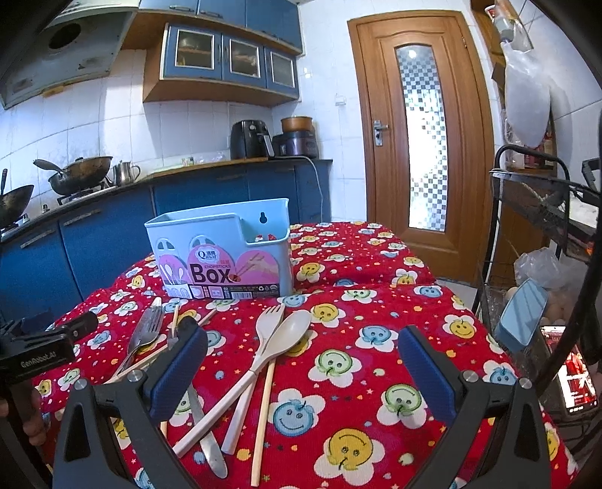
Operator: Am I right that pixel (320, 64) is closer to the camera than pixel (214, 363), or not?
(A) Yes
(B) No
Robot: B
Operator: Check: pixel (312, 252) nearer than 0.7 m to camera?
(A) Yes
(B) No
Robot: A
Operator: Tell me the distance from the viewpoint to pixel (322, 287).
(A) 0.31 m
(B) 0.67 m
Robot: A
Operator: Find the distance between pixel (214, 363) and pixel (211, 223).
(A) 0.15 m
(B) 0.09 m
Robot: A
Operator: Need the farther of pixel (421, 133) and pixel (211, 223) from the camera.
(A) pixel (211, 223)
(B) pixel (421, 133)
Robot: B
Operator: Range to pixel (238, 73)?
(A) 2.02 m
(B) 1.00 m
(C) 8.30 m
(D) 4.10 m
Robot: B
